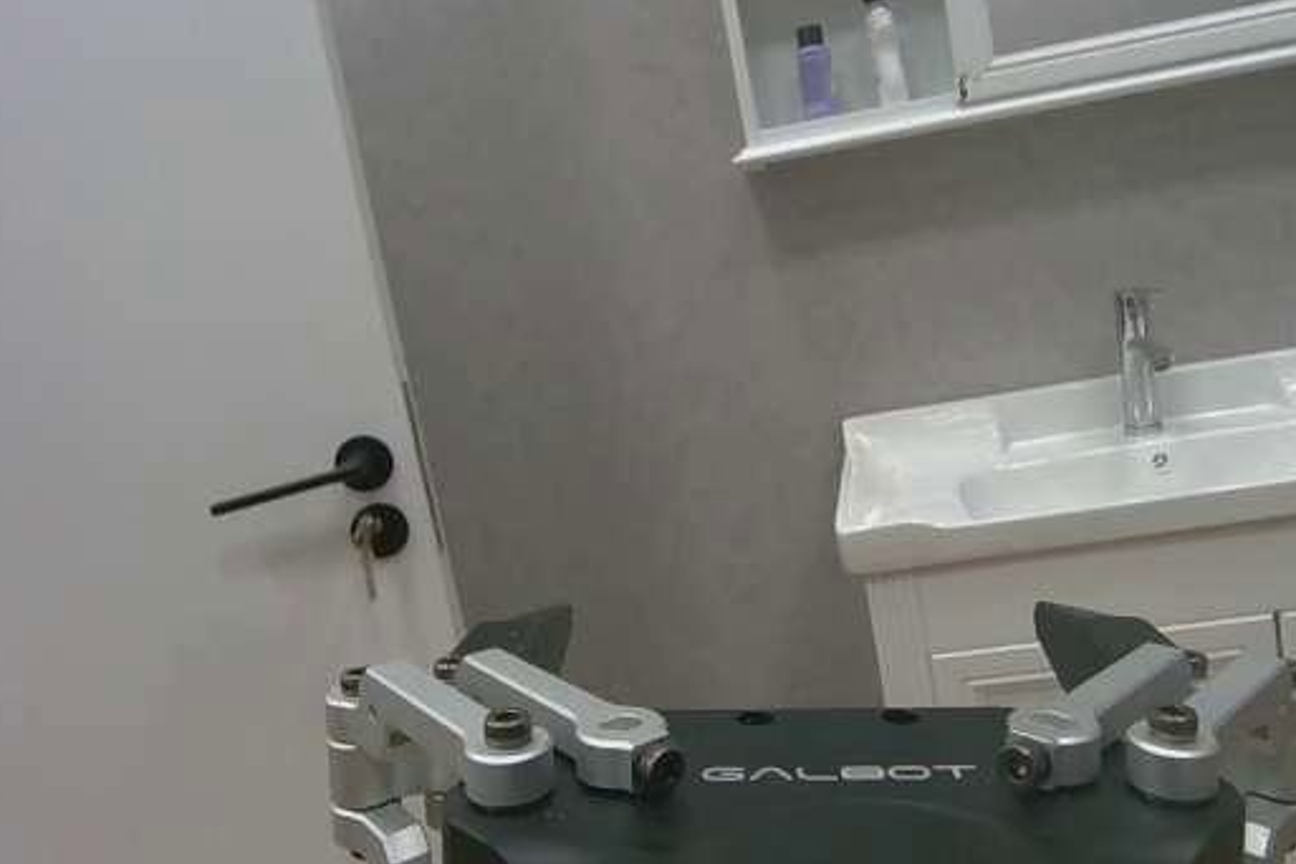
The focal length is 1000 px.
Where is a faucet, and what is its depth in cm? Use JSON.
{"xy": [1145, 357], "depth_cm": 126.3}
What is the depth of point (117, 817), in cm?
94.7
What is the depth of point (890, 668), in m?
0.982
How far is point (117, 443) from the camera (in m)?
0.901
